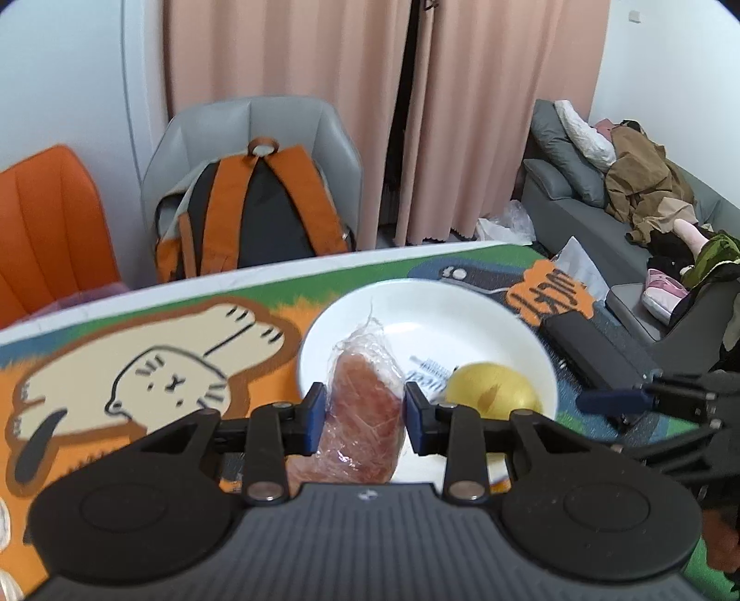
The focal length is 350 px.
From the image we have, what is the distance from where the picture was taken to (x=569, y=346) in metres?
0.321

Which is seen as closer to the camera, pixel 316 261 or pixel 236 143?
pixel 316 261

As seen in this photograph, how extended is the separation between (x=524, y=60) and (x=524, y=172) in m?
0.708

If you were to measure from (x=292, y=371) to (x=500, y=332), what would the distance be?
0.192 metres

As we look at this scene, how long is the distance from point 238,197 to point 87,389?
437mm

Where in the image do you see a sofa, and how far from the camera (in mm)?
[580, 223], 1494 mm

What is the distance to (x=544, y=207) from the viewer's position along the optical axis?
1705mm

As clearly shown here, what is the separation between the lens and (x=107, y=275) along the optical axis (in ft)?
2.313

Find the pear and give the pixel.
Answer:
(493,391)

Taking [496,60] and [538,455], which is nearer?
[538,455]

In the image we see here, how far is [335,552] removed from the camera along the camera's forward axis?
0.044 meters

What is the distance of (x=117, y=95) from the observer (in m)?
0.568

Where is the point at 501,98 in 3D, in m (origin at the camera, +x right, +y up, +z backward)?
(0.703, 1.093, -1.450)

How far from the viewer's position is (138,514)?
0.145 feet

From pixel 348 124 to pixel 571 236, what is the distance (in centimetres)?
124.2

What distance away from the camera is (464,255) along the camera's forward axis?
46.0 centimetres

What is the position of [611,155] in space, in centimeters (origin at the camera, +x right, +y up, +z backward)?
(141.3, 88.6, -146.6)

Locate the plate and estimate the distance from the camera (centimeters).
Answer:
(440, 315), 32.7 centimeters

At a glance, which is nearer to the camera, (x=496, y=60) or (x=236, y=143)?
(x=236, y=143)

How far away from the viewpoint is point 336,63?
1121mm
